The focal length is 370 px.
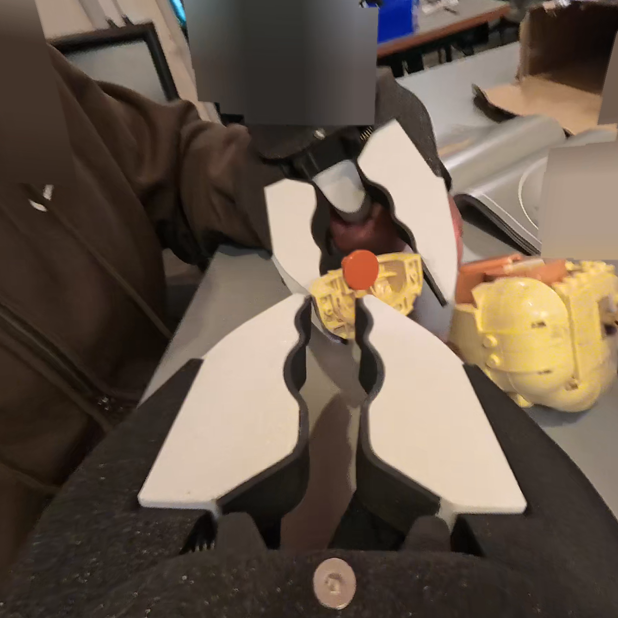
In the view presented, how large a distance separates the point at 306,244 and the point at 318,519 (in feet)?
0.418

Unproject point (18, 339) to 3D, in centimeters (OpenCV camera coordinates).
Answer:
(-17.0, 1.9, 23.4)

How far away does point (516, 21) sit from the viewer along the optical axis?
11.803ft

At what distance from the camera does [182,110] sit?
15.97 inches

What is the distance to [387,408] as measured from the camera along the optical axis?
80mm

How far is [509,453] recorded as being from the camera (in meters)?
0.069

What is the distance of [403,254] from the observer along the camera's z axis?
6.11 inches

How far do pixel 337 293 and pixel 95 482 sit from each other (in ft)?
0.331

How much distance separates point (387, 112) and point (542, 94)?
0.388 m

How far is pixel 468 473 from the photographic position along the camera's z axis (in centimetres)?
6.6

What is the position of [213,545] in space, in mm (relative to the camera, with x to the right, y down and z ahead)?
(-16, 41, 63)

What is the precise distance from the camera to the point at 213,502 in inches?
2.48

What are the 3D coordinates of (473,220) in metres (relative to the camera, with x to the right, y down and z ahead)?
(0.136, -0.071, 0.298)

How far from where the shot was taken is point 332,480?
0.176m

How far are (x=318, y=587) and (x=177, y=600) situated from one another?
1.8cm

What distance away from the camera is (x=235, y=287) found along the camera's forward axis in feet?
1.111
